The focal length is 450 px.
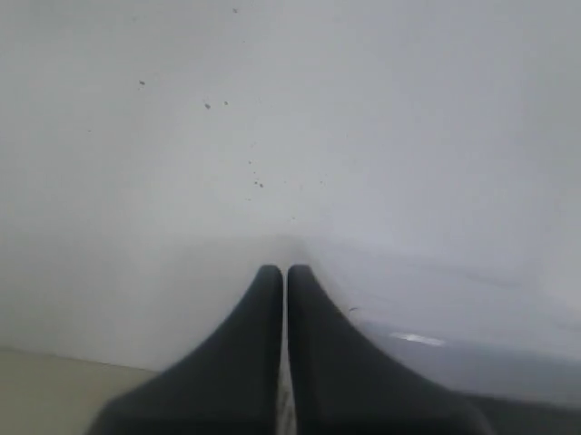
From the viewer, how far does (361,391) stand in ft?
0.199

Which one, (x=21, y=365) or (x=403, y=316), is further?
(x=21, y=365)

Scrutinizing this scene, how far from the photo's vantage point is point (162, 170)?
638 millimetres

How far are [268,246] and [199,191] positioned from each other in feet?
0.431

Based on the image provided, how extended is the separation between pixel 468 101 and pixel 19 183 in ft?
2.123

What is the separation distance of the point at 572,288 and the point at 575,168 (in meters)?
0.194

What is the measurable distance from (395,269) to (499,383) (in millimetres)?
215

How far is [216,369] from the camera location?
6.8cm

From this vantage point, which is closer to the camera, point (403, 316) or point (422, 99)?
point (403, 316)

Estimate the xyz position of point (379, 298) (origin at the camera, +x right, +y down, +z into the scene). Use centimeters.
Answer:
(9.0, 10.0, 44.0)

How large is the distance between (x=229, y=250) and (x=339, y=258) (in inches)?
6.72

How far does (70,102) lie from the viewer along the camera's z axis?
24.13 inches

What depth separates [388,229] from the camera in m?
0.683

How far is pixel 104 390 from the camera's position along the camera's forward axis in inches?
24.72

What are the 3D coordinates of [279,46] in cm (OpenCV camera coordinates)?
(-1.3, -20.9, 62.1)

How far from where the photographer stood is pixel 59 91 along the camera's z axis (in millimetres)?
609

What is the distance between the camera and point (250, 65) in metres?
0.622

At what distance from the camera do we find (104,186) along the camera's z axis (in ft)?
2.082

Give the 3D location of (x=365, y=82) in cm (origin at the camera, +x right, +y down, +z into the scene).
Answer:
(10.9, -16.4, 63.9)

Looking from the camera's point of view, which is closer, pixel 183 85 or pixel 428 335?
pixel 428 335

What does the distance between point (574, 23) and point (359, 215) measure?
0.418 meters
